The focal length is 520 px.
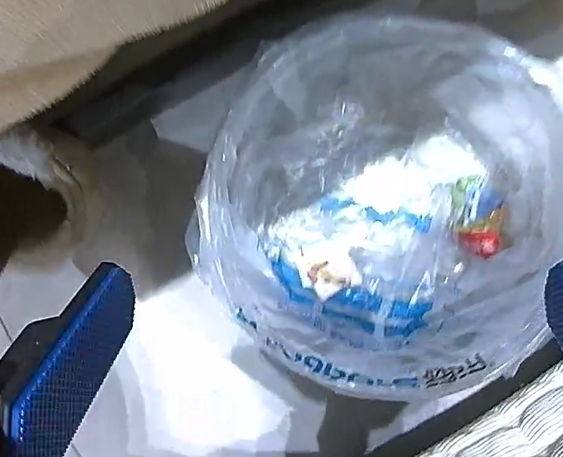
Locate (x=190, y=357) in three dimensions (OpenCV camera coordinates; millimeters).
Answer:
(-66, 94, 362)

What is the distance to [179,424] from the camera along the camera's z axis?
0.368 meters

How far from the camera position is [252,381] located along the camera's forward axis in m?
0.358

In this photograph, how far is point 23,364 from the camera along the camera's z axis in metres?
0.083

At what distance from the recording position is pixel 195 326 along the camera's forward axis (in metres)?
0.359

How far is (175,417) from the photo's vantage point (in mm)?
368

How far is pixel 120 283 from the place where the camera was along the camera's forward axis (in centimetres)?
11.4

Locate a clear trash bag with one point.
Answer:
(379, 202)

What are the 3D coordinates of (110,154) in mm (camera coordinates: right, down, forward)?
(-123, -49, 355)

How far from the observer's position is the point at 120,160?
13.96 inches

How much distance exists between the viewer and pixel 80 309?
0.099 meters
